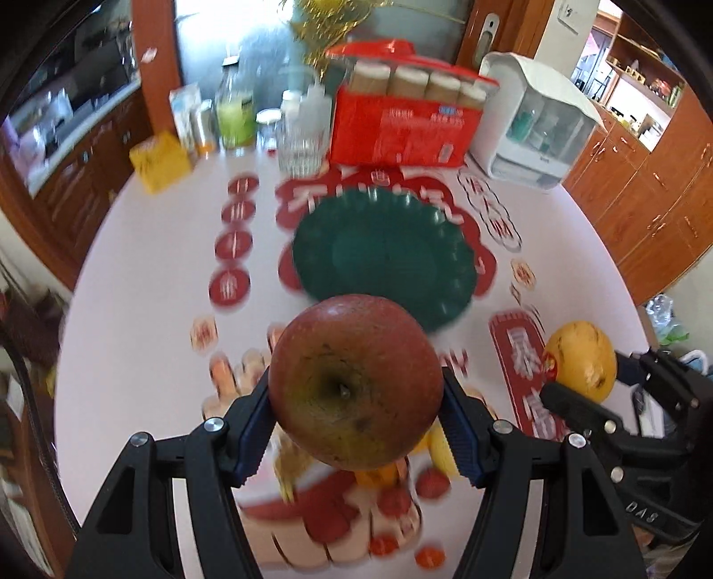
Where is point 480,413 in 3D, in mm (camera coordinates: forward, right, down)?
(79, 41, 37)

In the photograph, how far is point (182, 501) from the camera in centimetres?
18.7

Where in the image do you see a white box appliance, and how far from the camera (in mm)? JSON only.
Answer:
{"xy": [535, 120], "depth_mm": 377}

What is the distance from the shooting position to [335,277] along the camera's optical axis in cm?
33.0

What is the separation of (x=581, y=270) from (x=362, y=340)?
23.19 inches

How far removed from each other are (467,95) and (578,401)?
1.633 feet

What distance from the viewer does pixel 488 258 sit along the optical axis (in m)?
0.39

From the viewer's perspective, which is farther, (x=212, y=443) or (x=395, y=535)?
(x=395, y=535)

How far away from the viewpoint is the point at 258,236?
35.6 cm

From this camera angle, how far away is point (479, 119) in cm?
39.3

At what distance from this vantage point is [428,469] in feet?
0.79

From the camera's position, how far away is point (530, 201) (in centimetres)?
50.3

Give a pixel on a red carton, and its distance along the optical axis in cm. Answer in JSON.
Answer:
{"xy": [401, 125], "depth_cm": 38.0}

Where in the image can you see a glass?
(303, 147)

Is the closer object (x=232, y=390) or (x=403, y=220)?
(x=232, y=390)

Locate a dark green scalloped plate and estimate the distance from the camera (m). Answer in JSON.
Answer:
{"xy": [383, 254], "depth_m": 0.356}

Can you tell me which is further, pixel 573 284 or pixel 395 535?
pixel 573 284

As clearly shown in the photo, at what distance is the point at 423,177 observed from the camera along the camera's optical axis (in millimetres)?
471

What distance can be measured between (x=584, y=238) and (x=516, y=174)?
240mm

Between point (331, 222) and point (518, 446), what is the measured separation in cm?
34.7

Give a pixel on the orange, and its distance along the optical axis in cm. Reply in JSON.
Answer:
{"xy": [582, 361], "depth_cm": 10.3}

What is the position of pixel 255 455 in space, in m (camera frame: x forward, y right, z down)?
(0.074, -0.032, 0.050)

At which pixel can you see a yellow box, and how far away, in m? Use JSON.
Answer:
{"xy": [158, 161], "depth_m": 0.365}
